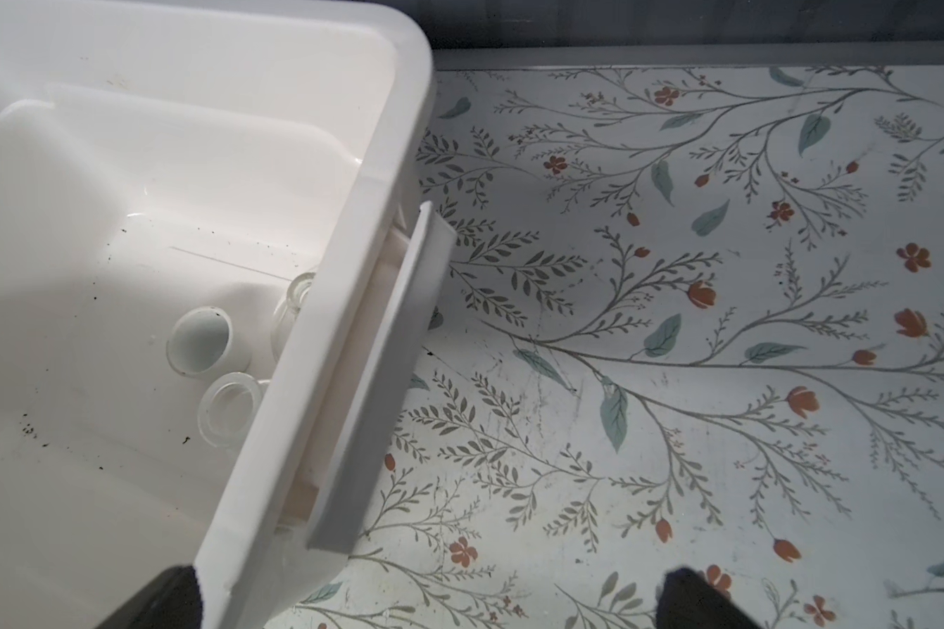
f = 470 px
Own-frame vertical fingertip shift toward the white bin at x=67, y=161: Up.
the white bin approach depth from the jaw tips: 29 cm.
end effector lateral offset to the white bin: Left: 25 cm.
